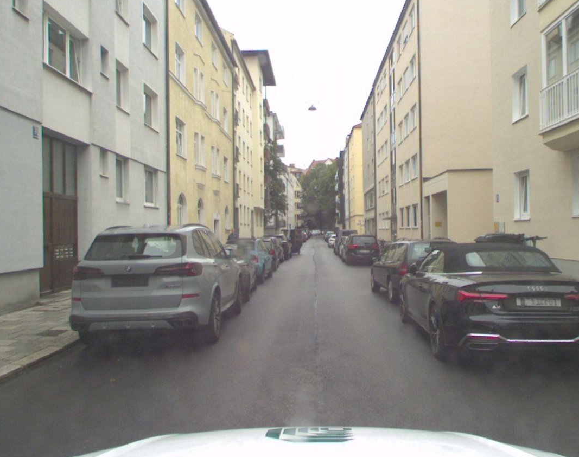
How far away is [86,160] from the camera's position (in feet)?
45.4

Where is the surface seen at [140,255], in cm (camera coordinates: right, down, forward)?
(-220, 39, 782)

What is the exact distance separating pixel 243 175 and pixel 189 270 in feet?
122

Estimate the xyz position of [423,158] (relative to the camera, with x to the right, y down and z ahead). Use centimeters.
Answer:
(698, -361, 2717)

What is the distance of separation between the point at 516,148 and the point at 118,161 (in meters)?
12.0

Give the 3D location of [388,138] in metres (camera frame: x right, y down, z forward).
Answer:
(7.62, -6.83, 40.18)

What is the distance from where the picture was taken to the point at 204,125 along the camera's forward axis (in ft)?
91.2

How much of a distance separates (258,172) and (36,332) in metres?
44.1

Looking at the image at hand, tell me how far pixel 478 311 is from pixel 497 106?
12544mm

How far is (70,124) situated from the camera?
12.8m

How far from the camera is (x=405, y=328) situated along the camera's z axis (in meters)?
8.43

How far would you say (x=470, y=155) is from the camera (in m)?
27.0

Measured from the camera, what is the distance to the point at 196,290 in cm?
713

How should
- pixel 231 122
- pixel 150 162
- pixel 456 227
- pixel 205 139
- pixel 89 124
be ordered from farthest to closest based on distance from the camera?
pixel 231 122
pixel 205 139
pixel 456 227
pixel 150 162
pixel 89 124

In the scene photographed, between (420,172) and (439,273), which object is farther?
(420,172)

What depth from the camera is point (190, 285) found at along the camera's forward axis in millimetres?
7107

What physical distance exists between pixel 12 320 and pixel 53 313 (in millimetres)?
805

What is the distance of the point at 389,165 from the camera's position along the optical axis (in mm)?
39768

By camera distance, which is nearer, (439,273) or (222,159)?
(439,273)

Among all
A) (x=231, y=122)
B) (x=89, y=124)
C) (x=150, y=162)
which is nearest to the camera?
(x=89, y=124)

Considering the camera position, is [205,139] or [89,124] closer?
[89,124]

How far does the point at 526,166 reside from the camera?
1422 cm

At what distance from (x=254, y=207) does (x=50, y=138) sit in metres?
38.7
